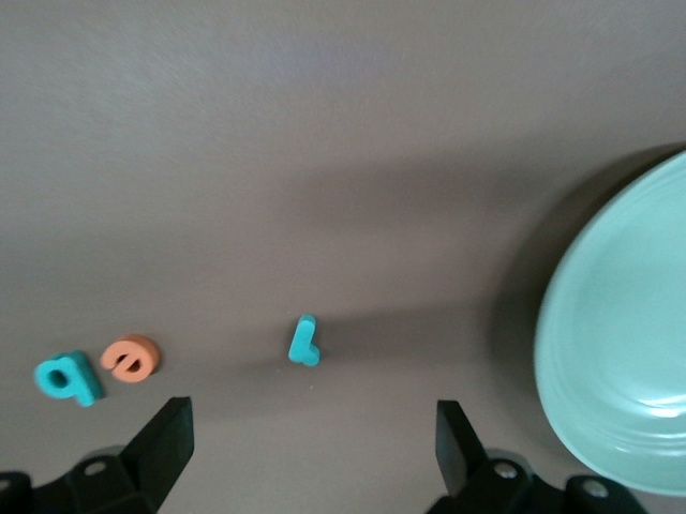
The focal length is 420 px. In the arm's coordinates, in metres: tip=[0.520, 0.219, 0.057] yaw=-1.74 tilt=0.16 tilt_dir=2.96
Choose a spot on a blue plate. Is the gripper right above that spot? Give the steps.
Blue plate: at (611, 331)
Spot straight below the gripper: (324, 336)
Offset right in the picture ≈ 0.156 m
Offset up in the picture ≈ 0.001 m
Picture right, in the arm's axes = (cos(yaw), sin(yaw)) = (cos(-1.74), sin(-1.74)) = (-0.168, -0.986)
Picture up, in the arm's axes = (-sin(yaw), cos(yaw)) = (0.986, -0.168)
Move = offset right × picture right + offset up × picture up = 0.156 × (-0.168, -0.986) + 0.001 × (0.986, -0.168) = (-0.025, -0.154) m
Goal = tip + move = (0.520, 0.219) + (-0.025, -0.154) = (0.495, 0.065) m
Length of the move = √((-0.025)² + (-0.154)²) = 0.156 m
Lined up (within 0.02 m)? 0.156 ≥ 0.02, so no
